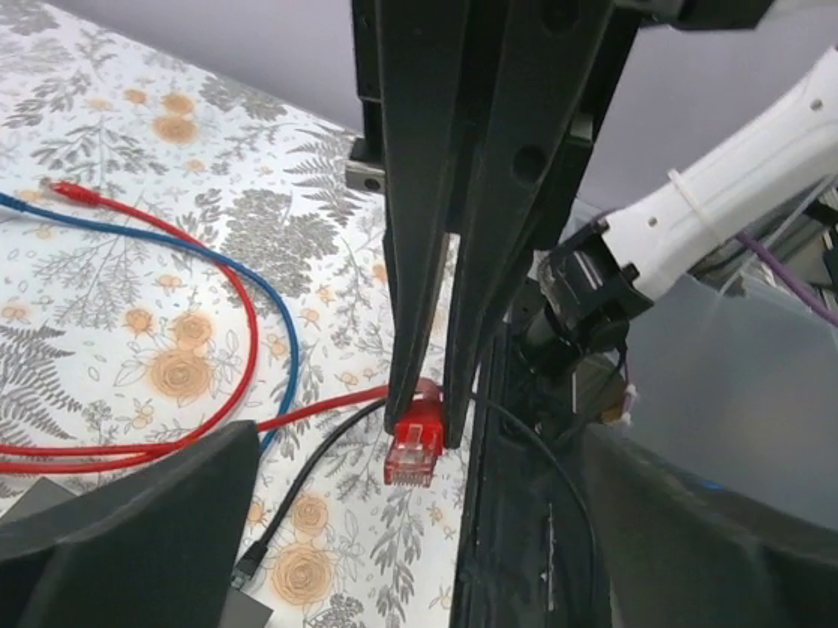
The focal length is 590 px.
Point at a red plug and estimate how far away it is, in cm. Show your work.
Pixel: (414, 453)
Edge pixels: (394, 435), (442, 450)
Size in pixels = √((442 - 394)² + (450 - 435)²) = 50 px
True size ≈ 1.4 cm
Distance = focal length · true size / size in pixels = 590 · 1.4 / 50 = 16.5 cm
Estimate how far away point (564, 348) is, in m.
0.524
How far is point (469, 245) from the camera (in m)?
0.152
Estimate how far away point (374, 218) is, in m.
0.604
